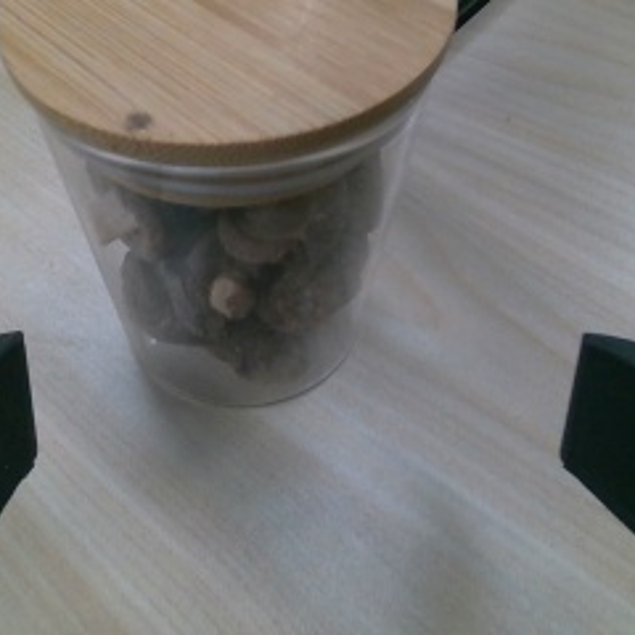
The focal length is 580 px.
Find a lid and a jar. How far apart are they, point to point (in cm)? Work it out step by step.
Lid: pixel (186, 83), depth ≈ 7.4 cm
Jar: pixel (223, 107), depth ≈ 7.1 cm
Difference across the image ≈ 0.6 cm
Depth difference = 7.4 − 7.1 = 0.3 cm
Distance = √(difference across the image² + depth difference²) = √(0.6² + 0.3²) = 0.7 cm
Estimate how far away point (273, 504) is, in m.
0.130
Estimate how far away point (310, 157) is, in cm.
7.2
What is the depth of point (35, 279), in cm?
16.3
